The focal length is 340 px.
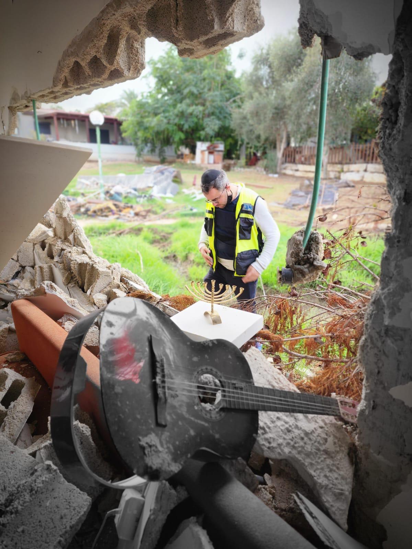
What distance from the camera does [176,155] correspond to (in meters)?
19.4

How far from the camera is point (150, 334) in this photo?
4.44 feet

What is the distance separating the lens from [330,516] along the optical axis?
1.49m

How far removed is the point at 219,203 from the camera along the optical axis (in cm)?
318

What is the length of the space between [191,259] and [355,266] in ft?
12.5

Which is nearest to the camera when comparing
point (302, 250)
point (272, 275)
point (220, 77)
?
point (302, 250)

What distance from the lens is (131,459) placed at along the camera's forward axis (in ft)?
3.69

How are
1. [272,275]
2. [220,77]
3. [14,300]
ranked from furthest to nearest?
[220,77] → [272,275] → [14,300]

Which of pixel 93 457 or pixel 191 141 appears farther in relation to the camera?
pixel 191 141

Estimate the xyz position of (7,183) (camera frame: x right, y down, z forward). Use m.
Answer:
(-1.47, -0.67, 2.52)

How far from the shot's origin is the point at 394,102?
3.97 ft

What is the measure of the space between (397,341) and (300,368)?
4.31 feet

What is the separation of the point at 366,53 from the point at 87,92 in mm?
3013

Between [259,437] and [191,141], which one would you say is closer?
[259,437]

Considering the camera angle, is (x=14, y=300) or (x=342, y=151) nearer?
(x=14, y=300)

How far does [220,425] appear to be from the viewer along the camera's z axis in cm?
139

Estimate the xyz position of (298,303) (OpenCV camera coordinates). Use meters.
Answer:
(0.68, 0.21, 2.51)

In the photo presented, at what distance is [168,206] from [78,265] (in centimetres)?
935

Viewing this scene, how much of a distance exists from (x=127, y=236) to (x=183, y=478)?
8.28 metres

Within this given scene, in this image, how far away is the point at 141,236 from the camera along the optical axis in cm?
956

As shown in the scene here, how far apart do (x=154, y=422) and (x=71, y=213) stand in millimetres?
3942

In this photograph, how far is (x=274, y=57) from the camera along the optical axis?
43.4 ft

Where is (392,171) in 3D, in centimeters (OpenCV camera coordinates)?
(68, -37, 124)
